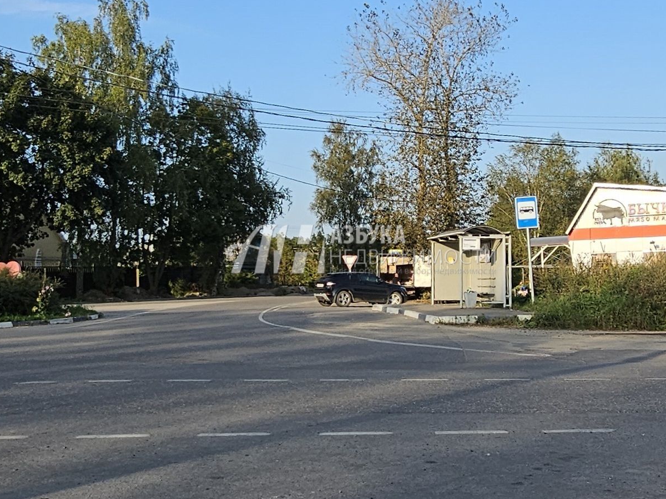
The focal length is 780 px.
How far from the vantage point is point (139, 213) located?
1796 inches

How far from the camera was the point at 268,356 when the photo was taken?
575 inches

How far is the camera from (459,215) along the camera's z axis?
121ft

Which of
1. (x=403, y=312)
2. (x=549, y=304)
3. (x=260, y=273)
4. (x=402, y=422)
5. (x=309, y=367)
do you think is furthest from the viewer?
(x=260, y=273)

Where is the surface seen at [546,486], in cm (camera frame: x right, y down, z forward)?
(158, 175, 574)

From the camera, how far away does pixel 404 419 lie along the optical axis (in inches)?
329

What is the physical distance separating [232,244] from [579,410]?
48.2m

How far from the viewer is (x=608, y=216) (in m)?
38.8

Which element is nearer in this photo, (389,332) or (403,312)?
(389,332)

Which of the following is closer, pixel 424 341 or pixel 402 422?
pixel 402 422

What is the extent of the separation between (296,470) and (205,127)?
48037mm

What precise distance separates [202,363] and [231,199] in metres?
39.7

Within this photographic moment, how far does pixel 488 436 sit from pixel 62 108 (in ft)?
119

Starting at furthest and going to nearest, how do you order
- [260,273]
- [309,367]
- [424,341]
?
[260,273] → [424,341] → [309,367]

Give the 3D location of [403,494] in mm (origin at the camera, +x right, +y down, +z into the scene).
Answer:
(504, 1757, 5605)

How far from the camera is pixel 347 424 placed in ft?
26.5

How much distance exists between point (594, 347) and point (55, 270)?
38.1m

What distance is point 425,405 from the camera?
922 cm

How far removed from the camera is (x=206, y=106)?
53.2 meters

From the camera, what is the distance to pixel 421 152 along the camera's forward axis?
36597 mm

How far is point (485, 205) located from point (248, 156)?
22883 mm

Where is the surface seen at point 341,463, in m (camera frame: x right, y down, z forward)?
(0.07, 1.78, 6.49)

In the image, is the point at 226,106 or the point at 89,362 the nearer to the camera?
the point at 89,362
